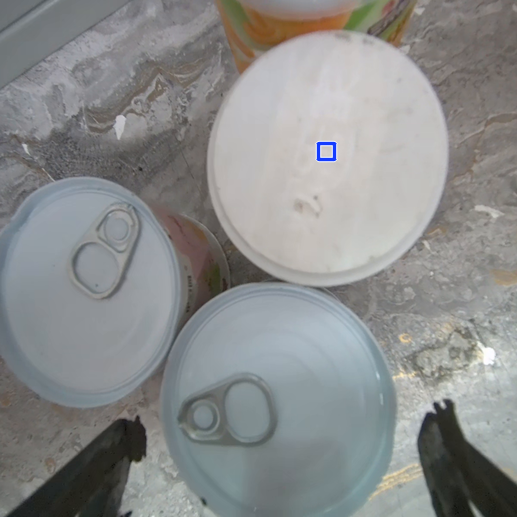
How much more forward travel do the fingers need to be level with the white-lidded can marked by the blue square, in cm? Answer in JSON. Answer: {"answer_cm": 2.1}
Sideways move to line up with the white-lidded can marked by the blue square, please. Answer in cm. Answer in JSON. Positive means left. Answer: {"left_cm": -1.5}
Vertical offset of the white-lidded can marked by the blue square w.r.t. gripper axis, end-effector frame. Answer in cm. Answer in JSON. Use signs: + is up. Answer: {"up_cm": 7.8}
